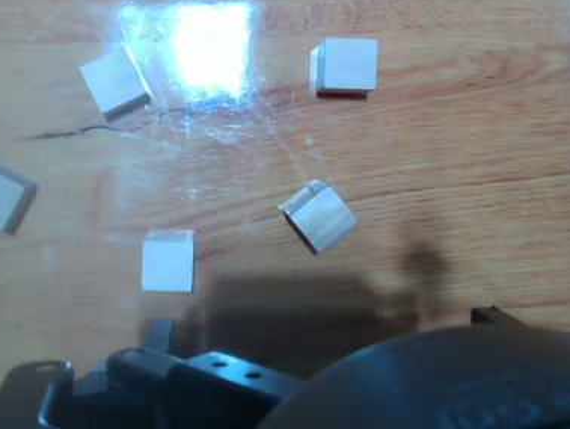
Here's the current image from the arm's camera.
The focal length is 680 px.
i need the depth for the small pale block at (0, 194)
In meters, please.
about 0.397 m
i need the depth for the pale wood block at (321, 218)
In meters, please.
about 0.401 m
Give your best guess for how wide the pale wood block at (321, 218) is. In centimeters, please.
about 3.1 cm
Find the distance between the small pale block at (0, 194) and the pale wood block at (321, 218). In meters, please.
about 0.188 m
